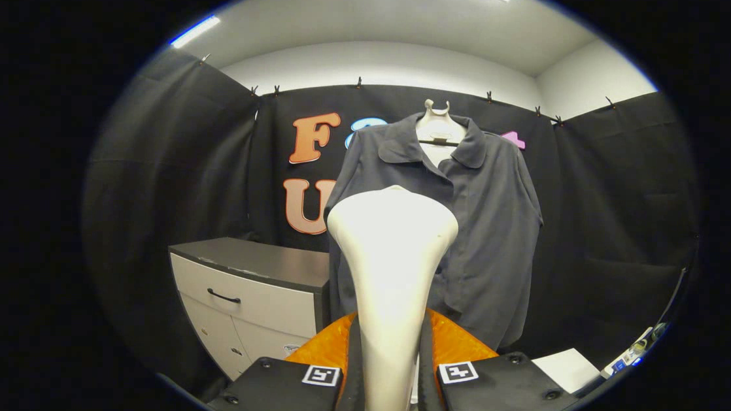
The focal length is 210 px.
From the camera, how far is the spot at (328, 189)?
114.6cm

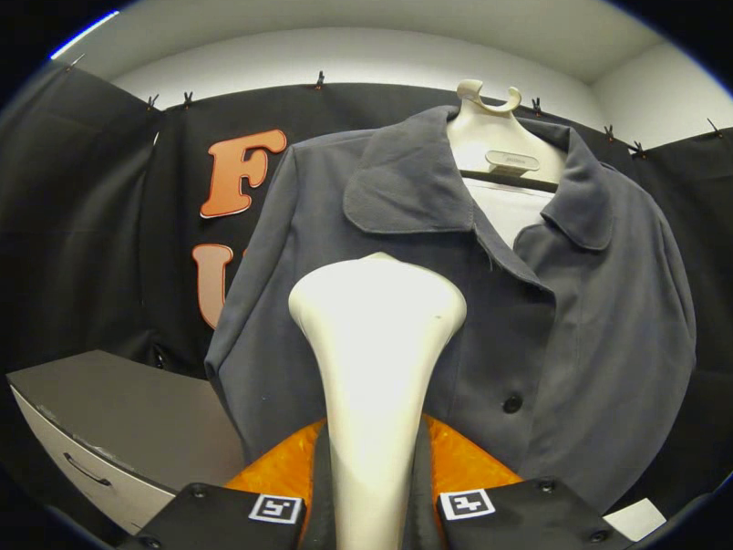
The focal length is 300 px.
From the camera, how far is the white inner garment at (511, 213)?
22.1cm

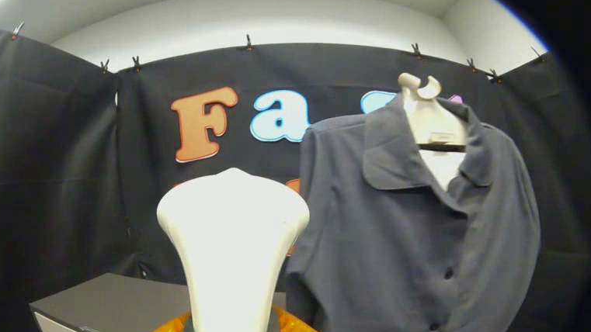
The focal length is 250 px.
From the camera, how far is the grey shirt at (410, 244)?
32.0cm

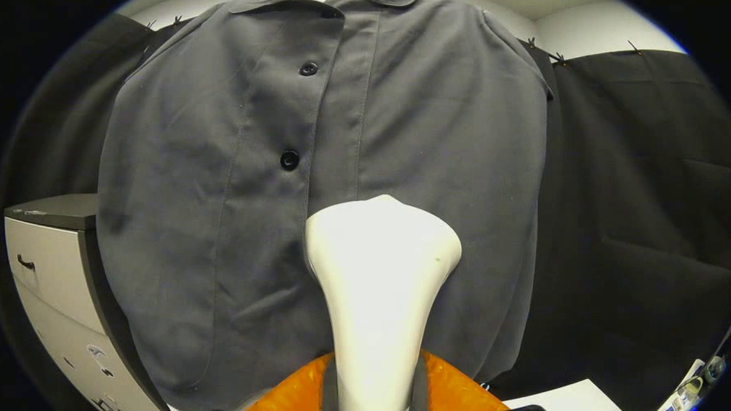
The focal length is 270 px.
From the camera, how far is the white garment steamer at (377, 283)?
12.9cm

